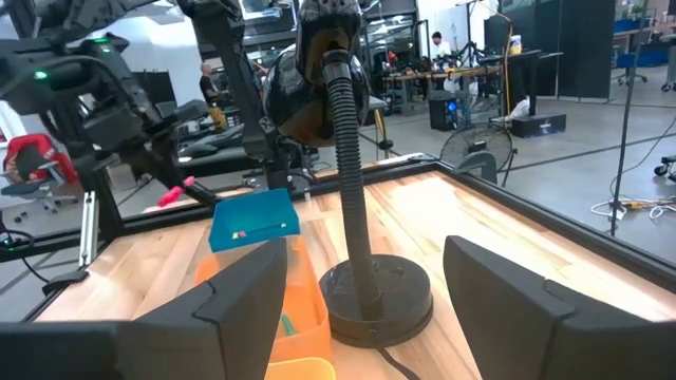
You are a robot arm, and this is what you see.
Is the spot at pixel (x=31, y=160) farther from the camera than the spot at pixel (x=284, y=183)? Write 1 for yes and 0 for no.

1

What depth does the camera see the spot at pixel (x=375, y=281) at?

0.333 m.

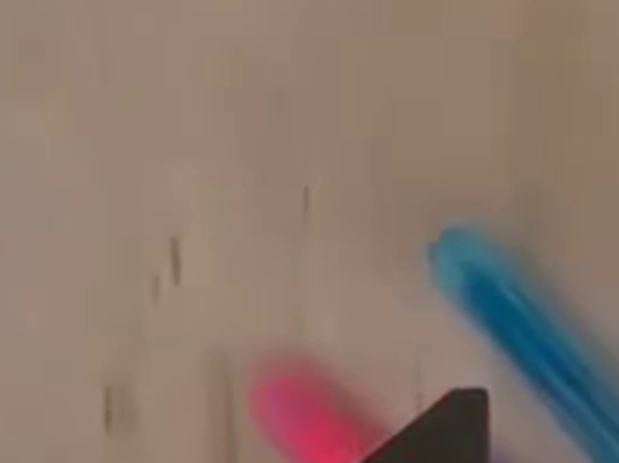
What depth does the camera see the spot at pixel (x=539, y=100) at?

0.146 m.

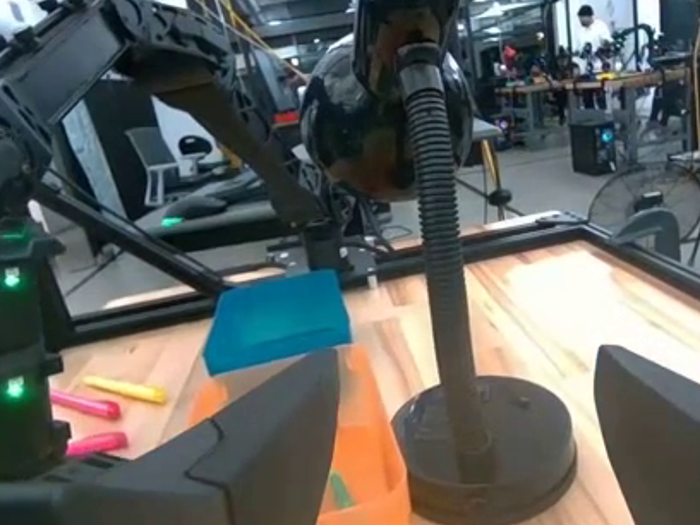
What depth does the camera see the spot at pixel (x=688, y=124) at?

4.207 m.

